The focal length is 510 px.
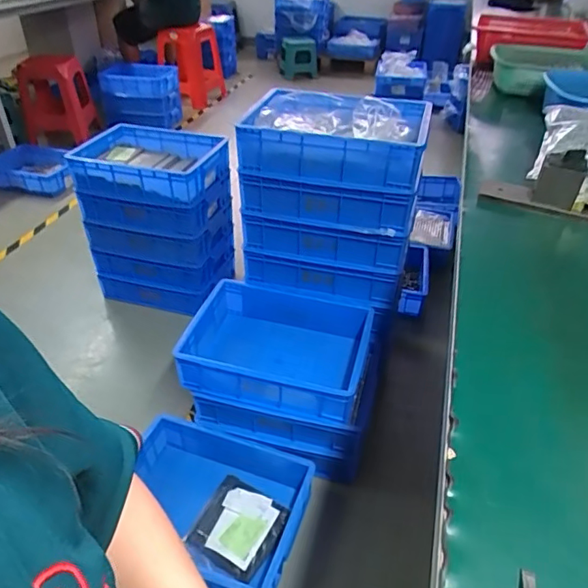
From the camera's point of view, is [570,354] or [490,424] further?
[570,354]

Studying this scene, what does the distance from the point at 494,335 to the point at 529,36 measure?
1.01 meters

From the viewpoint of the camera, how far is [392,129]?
3.506ft

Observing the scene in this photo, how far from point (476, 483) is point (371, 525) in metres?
0.93

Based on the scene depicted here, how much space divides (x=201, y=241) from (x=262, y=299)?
340 millimetres

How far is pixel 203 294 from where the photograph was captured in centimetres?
162.2

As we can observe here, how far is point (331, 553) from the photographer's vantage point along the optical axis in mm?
1232

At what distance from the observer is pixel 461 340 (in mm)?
516

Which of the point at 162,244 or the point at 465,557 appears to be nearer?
the point at 465,557

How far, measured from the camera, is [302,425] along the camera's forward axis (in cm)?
111.5

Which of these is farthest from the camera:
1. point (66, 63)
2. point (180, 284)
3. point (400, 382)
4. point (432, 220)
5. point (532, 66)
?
point (66, 63)

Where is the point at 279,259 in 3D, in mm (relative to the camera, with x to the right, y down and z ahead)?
(-35, -86, 1264)

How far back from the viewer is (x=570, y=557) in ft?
1.13

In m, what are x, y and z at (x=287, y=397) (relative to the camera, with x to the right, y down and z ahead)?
(-0.015, 0.224, 1.090)

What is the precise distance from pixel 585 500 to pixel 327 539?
3.205 feet

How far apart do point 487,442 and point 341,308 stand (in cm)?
85.4

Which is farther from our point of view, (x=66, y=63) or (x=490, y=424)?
(x=66, y=63)

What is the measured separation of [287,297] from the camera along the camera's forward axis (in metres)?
1.30

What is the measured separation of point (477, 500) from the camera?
0.37 metres

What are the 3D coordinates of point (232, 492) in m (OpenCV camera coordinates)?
(-0.138, 0.444, 1.129)

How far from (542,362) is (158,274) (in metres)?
1.31

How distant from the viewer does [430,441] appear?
1.28m

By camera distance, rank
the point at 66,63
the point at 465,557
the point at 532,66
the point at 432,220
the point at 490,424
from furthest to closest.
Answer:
the point at 66,63 > the point at 432,220 > the point at 532,66 > the point at 490,424 > the point at 465,557
